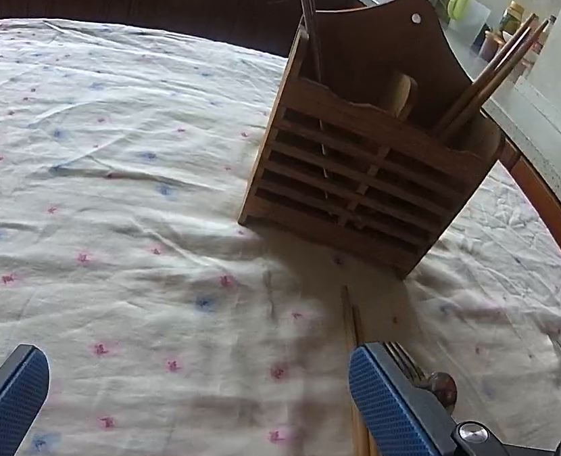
With the spot at pixel (63, 395) as zero, what's the depth of the spot at pixel (441, 379) in centimeters? Answer in a sentence. -> In this image, the spot at pixel (441, 379) is behind the spot at pixel (63, 395) by roughly 7.3 cm.
Need to know the nearer one: the spot at pixel (14, 78) or the spot at pixel (23, 1). Answer in a sentence. -> Of the spot at pixel (14, 78) and the spot at pixel (23, 1), the shallower in depth is the spot at pixel (14, 78).
How far are the spot at pixel (14, 78) and the spot at pixel (120, 53) from each other in centimeters? Answer in a sentence. -> The estimated distance from the spot at pixel (120, 53) to the spot at pixel (14, 78) is 13.6 cm.
